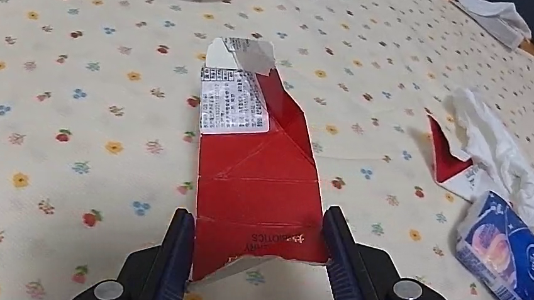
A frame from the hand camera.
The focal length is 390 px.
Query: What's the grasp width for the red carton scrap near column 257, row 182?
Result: 44 millimeters
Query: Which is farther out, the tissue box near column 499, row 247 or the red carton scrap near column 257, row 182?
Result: The tissue box
